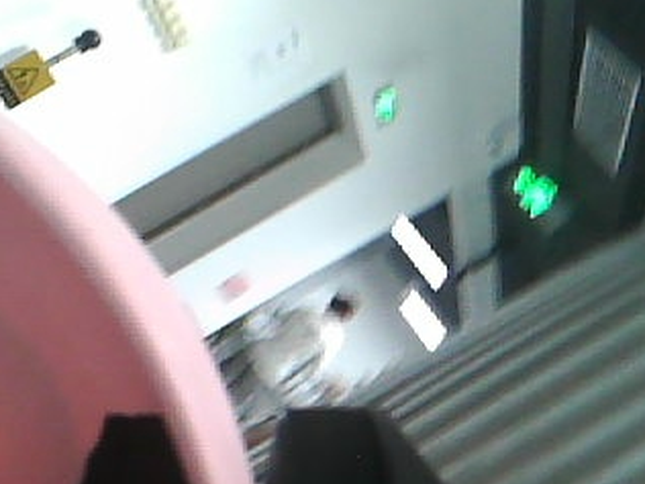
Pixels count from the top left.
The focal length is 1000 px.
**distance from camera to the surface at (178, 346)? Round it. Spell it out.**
ten centimetres

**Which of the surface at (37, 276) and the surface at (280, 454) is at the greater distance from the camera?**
the surface at (37, 276)

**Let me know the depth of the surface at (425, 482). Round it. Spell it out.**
ten centimetres

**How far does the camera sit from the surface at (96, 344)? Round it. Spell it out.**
fourteen centimetres

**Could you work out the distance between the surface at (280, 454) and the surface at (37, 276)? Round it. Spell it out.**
five centimetres

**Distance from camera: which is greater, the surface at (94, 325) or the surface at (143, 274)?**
the surface at (94, 325)

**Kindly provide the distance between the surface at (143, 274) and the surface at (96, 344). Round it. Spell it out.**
four centimetres

